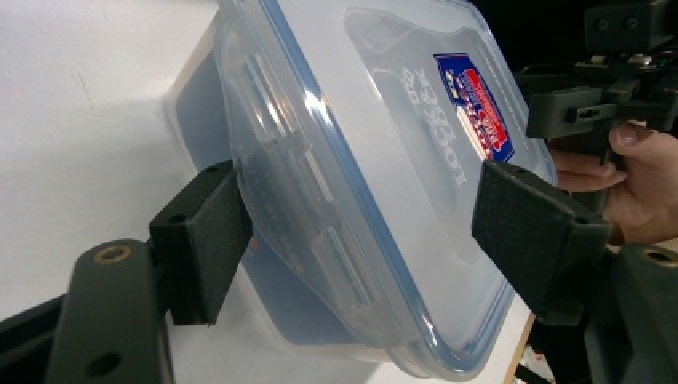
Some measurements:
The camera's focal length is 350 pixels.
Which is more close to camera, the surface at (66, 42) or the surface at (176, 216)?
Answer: surface at (176, 216)
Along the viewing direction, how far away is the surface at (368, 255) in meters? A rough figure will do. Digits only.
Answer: 0.08
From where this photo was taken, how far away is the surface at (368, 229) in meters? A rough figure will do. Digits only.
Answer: 0.08
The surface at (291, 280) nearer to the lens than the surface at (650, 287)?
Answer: No.
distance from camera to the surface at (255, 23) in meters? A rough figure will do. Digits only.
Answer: 0.08
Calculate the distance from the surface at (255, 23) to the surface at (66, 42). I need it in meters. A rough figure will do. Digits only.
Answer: 0.08
